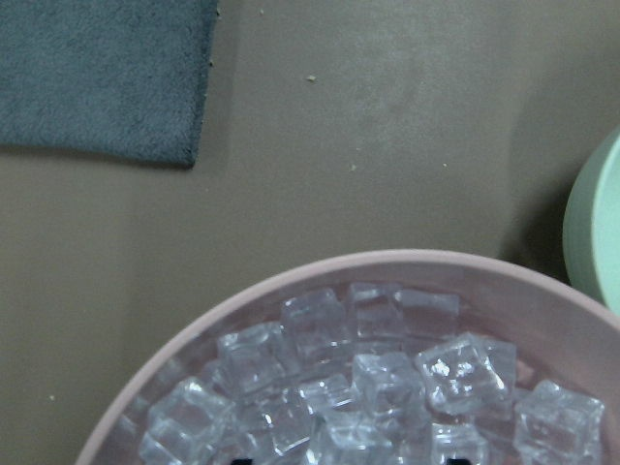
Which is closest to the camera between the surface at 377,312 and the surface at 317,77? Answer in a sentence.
It's the surface at 377,312.
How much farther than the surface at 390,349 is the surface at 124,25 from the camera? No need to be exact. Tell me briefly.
By about 5 cm.
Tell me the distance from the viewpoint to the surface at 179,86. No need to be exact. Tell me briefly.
Maybe 21 cm.
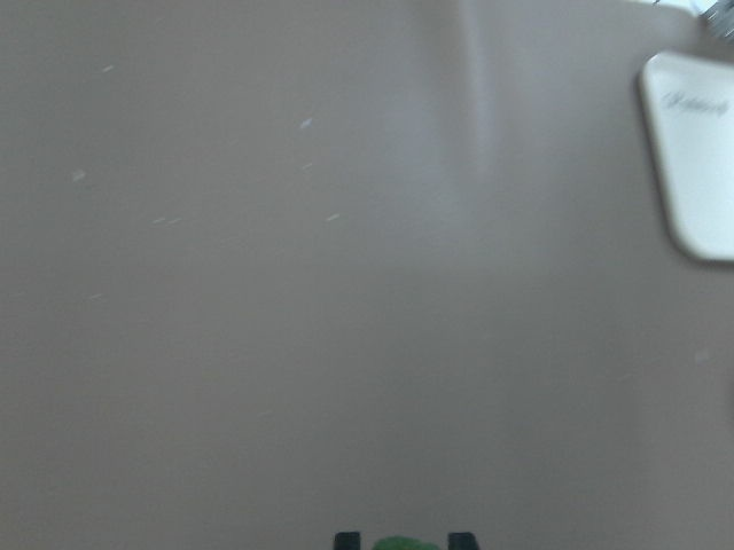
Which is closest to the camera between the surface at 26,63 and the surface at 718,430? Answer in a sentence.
It's the surface at 26,63.
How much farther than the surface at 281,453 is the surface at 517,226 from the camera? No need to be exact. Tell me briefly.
By about 11 cm.
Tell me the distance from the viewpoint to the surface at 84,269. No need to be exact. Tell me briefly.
Maybe 34 cm.
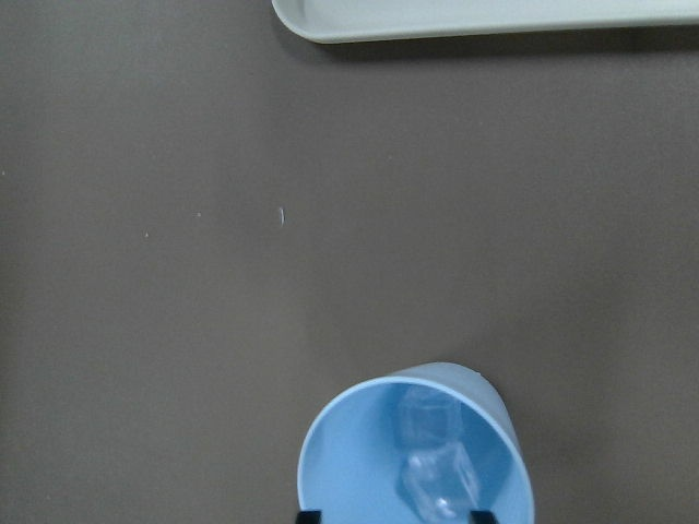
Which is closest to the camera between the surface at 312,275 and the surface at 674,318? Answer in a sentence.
It's the surface at 674,318.
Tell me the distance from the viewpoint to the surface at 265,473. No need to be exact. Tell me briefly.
Maybe 27 cm.
